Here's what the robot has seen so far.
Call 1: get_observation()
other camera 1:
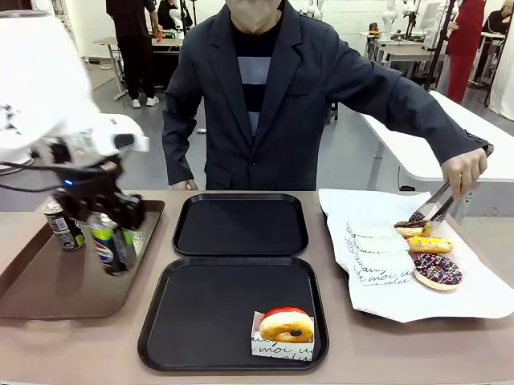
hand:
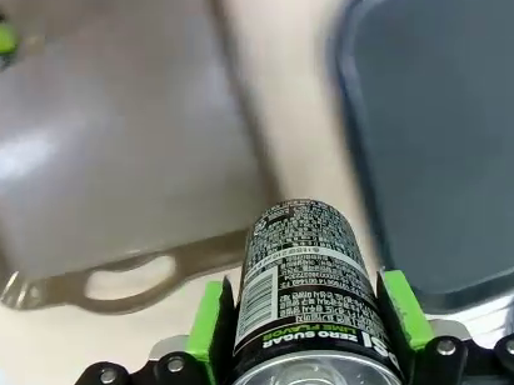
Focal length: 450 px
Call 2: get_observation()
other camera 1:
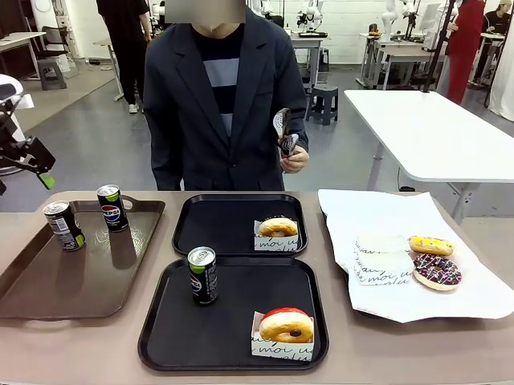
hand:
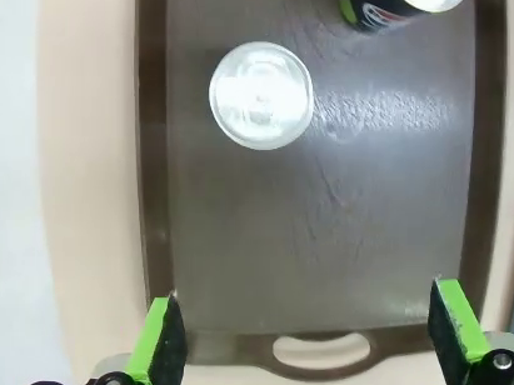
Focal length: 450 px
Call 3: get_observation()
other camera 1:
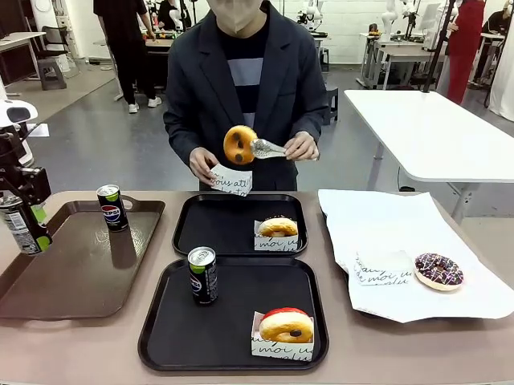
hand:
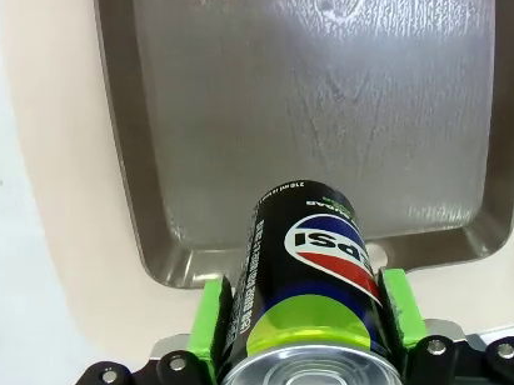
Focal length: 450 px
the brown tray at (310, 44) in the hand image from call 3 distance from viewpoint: 28.6 centimeters.
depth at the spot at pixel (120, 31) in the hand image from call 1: 30.2 centimeters.
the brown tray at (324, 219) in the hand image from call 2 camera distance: 36.0 centimeters.
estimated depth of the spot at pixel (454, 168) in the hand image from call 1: 30.8 centimeters.
